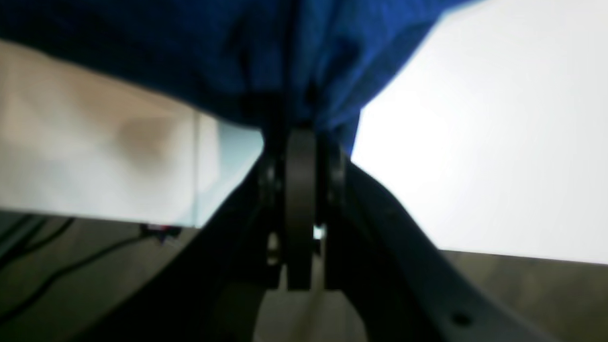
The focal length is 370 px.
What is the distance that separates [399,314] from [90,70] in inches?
5.43

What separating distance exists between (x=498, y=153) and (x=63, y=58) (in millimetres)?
187

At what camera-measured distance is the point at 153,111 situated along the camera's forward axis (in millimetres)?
151

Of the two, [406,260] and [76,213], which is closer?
[406,260]

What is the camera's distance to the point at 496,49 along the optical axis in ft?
0.504

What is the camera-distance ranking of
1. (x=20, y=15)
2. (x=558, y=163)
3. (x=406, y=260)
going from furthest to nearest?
(x=558, y=163) → (x=20, y=15) → (x=406, y=260)

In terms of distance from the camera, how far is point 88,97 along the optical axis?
14.6 centimetres

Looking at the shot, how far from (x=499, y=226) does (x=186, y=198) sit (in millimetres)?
160

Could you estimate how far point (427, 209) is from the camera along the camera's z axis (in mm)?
183

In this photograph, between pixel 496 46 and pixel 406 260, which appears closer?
pixel 406 260

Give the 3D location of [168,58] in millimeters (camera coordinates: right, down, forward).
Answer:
(-48, -40, 134)

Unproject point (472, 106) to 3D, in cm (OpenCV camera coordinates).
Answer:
(7.4, -2.8, 16.3)

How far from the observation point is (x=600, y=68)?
0.526 feet

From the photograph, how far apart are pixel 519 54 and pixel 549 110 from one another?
3.2cm

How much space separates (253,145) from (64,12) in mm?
80

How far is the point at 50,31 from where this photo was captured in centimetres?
13.0

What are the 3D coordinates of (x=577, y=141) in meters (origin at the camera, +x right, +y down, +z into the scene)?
(0.131, -0.014, 0.174)

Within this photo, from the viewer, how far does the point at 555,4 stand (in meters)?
0.148

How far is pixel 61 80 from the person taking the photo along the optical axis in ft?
0.468

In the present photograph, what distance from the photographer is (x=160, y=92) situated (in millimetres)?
144

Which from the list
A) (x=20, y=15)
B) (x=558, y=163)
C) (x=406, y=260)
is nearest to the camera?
(x=406, y=260)

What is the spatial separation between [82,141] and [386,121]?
128mm
